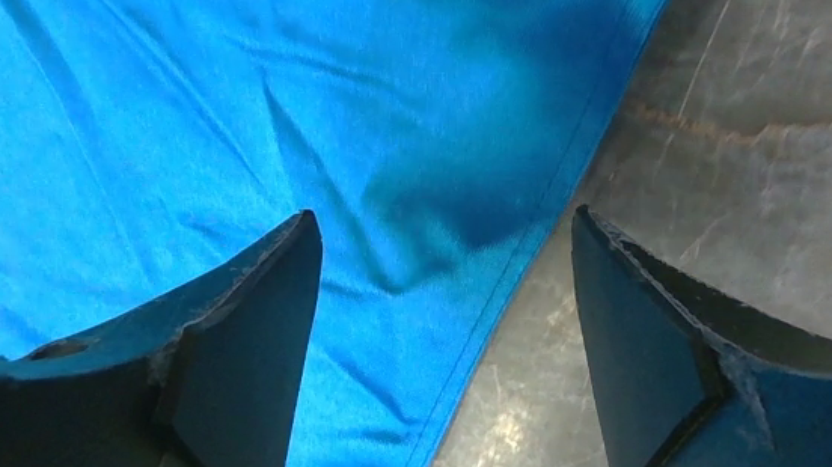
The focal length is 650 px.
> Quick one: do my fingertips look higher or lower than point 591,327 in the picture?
higher
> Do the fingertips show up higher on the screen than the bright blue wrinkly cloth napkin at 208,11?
no
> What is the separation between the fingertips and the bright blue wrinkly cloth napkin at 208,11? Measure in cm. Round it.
around 8 centimetres
